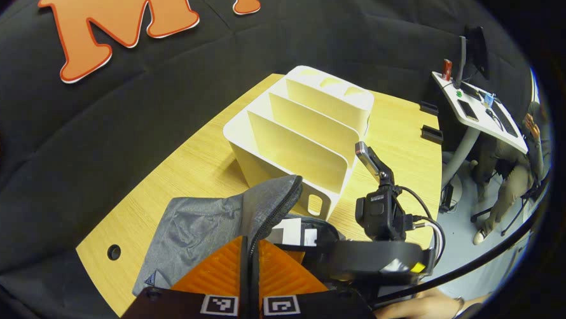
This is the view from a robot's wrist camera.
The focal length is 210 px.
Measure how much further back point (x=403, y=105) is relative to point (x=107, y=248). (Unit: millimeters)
~349 mm
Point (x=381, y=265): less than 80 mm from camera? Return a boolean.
false
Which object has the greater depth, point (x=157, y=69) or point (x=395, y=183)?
point (x=395, y=183)
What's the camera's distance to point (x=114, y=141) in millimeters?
~376 mm
